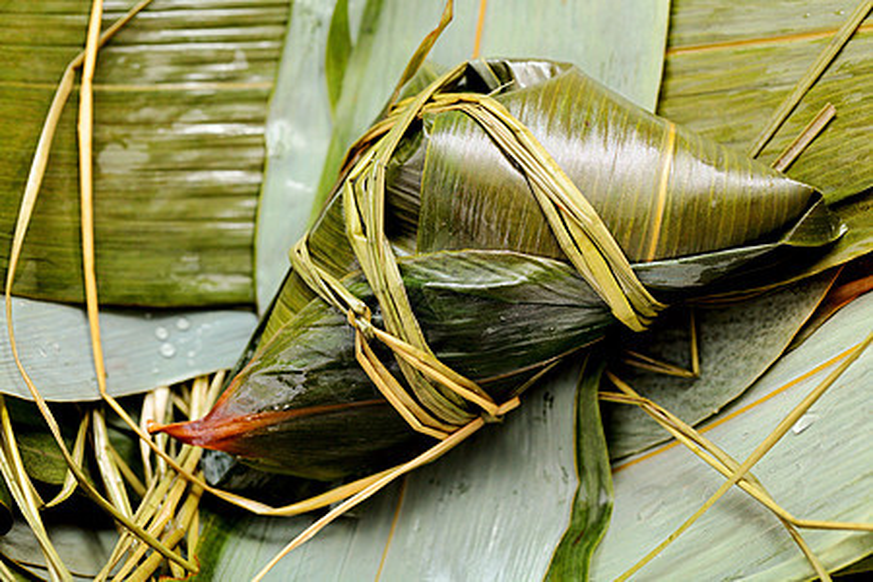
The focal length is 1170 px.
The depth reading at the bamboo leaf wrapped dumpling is 8.2 inches.
